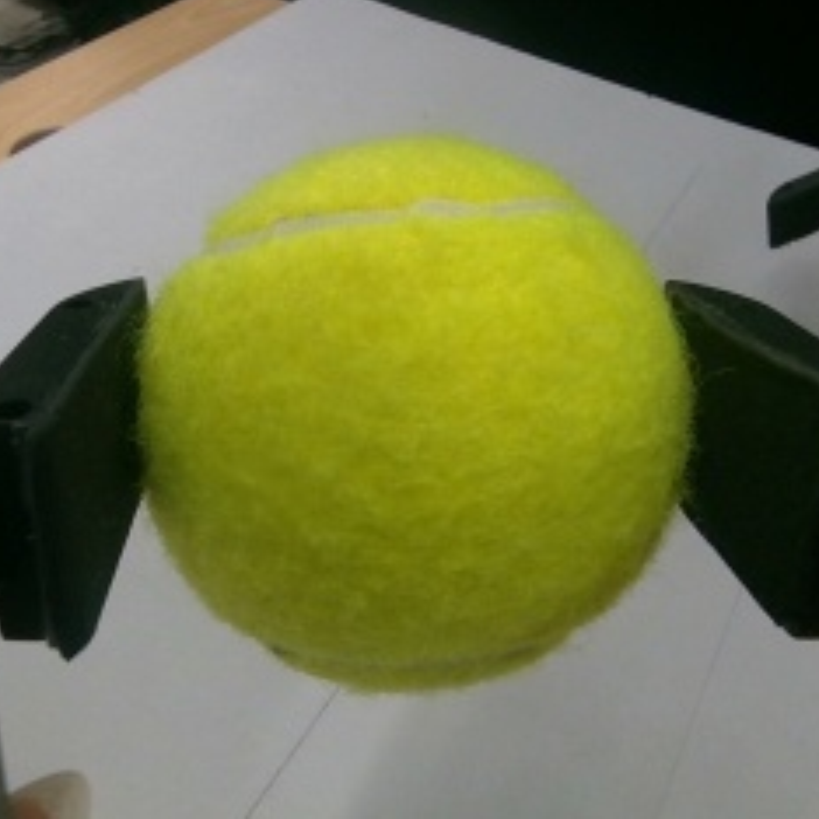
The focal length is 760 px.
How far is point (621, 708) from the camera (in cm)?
22.8
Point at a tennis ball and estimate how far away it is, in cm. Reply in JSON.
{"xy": [411, 369], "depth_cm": 7.7}
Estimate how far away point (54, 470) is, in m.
0.08
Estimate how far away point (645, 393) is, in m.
0.09
